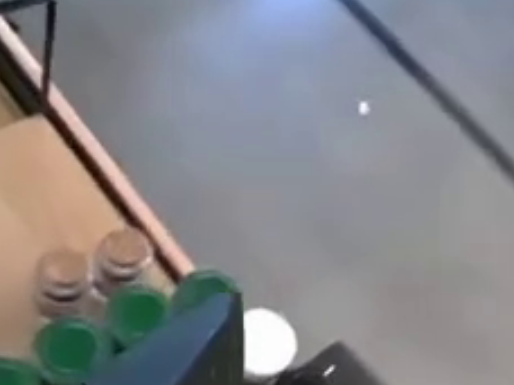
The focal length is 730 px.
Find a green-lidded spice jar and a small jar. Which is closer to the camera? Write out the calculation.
Green-lidded spice jar: at (73, 343), depth ≈ 42.6 cm
Small jar: at (122, 251), depth ≈ 53.1 cm
Comparison: 42.6 < 53.1
Answer: green-lidded spice jar
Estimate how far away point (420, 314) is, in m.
1.72
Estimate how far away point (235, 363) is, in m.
0.10
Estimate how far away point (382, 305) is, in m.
1.69
